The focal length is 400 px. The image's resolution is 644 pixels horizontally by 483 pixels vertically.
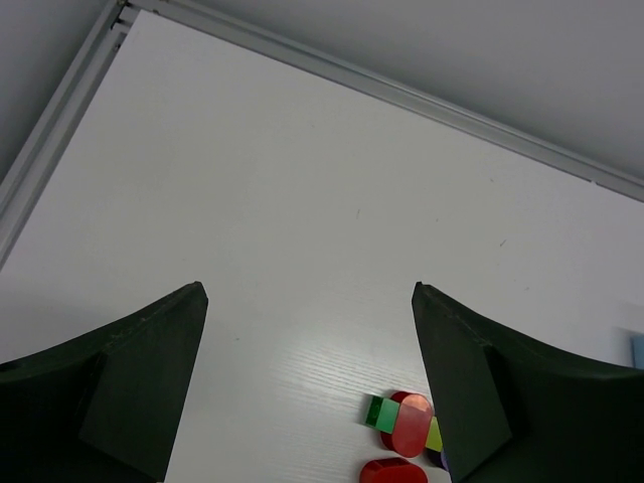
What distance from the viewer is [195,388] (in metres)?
0.397

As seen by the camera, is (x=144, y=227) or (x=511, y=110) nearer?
(x=144, y=227)

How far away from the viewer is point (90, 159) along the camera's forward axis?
1.427ft

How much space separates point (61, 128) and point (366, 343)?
0.424 meters

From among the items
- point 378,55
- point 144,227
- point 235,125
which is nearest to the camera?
point 144,227

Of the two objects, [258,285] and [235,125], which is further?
[235,125]

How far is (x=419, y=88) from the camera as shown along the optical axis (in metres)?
0.595

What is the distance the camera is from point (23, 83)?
47.3 cm

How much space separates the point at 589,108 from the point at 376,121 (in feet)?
1.023

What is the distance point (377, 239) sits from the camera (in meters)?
0.492

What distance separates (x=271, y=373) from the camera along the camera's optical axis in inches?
16.47

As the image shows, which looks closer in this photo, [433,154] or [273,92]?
[273,92]

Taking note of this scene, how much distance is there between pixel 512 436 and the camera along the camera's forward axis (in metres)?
0.071

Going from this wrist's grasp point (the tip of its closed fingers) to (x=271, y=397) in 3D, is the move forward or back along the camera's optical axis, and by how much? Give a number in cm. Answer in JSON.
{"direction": "forward", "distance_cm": 26.3}

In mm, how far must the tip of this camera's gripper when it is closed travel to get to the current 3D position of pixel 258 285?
301

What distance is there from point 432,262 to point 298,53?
1.117ft

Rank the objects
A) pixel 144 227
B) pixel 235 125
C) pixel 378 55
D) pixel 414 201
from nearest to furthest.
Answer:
1. pixel 144 227
2. pixel 235 125
3. pixel 414 201
4. pixel 378 55

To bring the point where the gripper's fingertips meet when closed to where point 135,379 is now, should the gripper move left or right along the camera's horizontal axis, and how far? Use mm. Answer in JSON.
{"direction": "left", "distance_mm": 39}

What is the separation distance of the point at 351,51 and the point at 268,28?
122 millimetres

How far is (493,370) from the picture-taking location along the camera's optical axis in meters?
0.079

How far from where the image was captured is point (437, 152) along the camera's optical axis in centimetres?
55.4

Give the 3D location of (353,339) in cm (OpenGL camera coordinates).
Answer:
(3.2, -11.2, -45.0)

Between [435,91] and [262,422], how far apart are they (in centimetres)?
51.1

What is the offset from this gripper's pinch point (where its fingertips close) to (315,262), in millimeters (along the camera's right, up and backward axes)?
(-5, -5, -315)

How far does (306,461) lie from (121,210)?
1.085 feet

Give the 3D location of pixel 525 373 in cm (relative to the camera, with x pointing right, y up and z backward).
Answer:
(3.4, -2.3, -6.7)

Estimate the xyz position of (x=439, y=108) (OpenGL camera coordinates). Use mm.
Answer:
(169, 199, -586)
